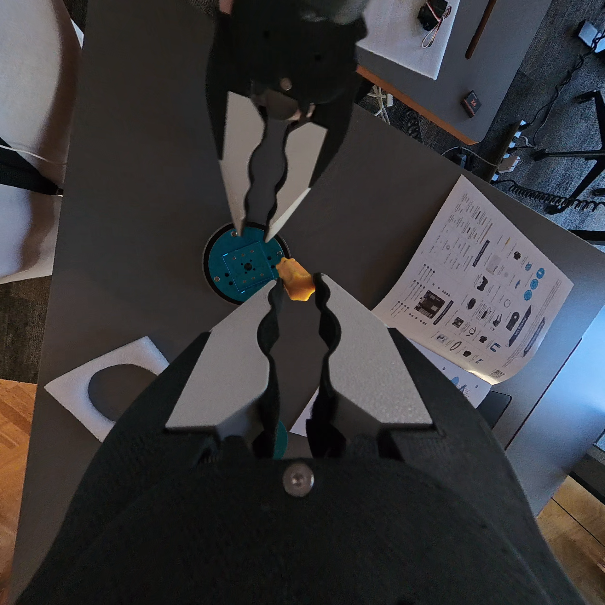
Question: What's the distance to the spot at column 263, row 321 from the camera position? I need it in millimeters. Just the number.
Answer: 100

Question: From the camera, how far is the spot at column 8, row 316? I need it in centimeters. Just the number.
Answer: 127.2

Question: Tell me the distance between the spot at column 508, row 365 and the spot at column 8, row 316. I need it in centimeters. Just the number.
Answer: 199.9

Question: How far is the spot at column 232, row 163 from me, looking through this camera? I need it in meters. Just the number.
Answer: 0.183

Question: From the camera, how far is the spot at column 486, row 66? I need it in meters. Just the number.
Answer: 0.716

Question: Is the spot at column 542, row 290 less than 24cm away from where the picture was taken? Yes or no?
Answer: No

